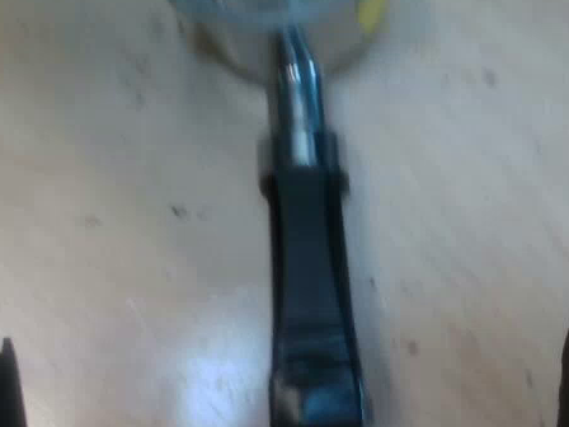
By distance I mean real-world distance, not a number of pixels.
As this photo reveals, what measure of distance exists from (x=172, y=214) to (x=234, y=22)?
6.1 cm

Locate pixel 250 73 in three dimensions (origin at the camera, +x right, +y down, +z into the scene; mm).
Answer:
(-10, -43, 242)

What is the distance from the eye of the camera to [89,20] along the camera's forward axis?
0.805 ft

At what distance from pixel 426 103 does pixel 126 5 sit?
98 mm

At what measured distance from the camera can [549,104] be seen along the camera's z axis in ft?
0.80

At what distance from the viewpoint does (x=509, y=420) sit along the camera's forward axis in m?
0.23

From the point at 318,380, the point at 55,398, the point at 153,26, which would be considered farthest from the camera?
the point at 153,26

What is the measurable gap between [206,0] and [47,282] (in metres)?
0.09

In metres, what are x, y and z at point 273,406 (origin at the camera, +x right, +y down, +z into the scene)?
(-0.003, 0.050, 0.199)

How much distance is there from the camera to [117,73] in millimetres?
243

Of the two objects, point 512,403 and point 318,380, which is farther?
point 512,403

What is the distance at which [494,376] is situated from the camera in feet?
0.75

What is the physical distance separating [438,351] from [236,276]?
64mm

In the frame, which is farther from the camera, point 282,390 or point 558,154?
point 558,154

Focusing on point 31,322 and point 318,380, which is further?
point 31,322

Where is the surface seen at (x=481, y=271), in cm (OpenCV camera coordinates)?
(6.0, 1.7, 23.4)

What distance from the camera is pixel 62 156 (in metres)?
0.24

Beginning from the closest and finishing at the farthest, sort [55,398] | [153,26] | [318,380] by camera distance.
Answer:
[318,380] → [55,398] → [153,26]

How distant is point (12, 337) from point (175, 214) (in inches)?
2.34

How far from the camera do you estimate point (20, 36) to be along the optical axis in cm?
24.4

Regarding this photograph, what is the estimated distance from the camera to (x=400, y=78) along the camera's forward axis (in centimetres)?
24.5

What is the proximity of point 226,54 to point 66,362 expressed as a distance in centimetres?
10.4

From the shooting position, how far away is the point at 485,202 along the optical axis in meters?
0.24
